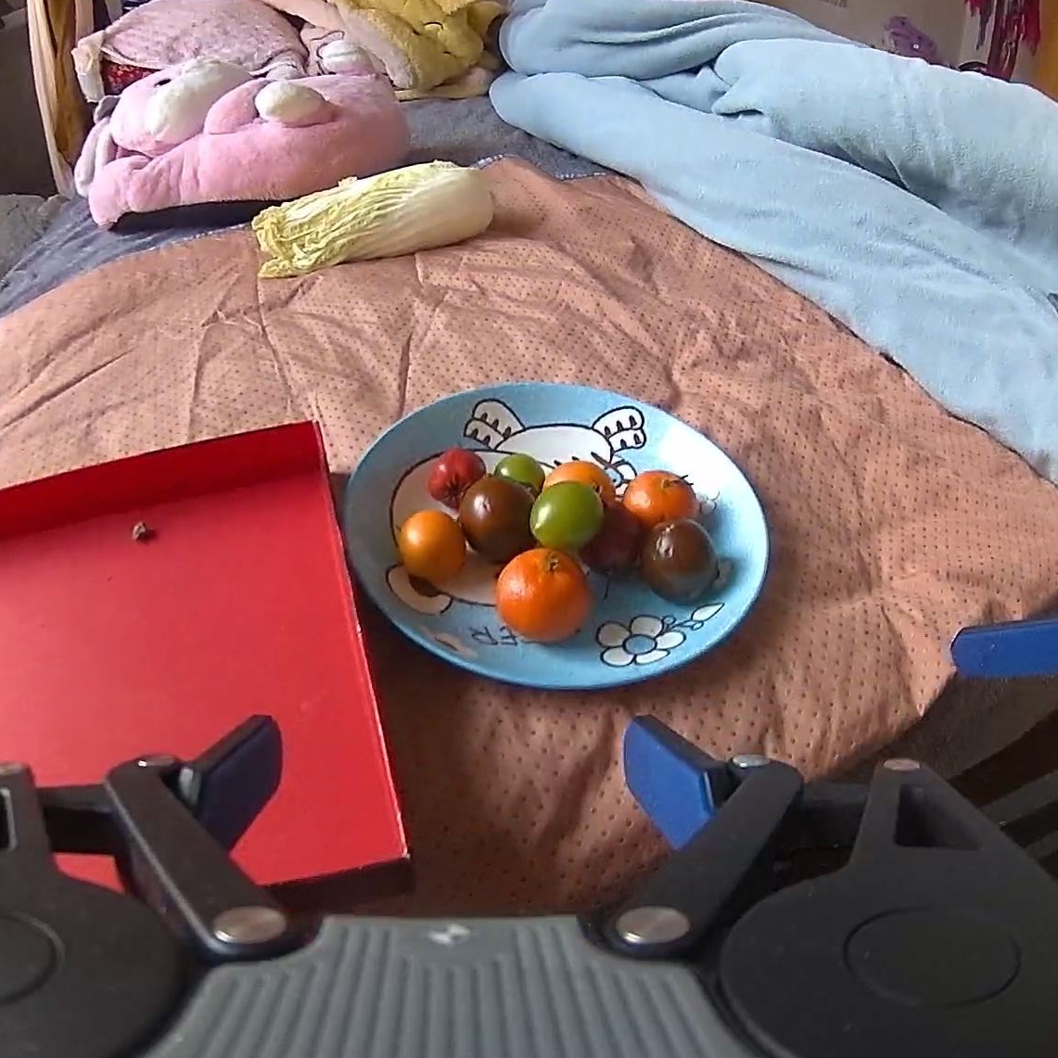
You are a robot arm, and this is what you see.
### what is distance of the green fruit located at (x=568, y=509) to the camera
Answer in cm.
29.1 centimetres.

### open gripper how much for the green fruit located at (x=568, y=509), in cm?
3.1 centimetres.

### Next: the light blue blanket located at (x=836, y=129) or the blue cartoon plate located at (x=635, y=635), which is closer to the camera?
The blue cartoon plate.

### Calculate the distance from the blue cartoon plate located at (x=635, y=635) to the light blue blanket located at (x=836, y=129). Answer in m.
0.545 metres.

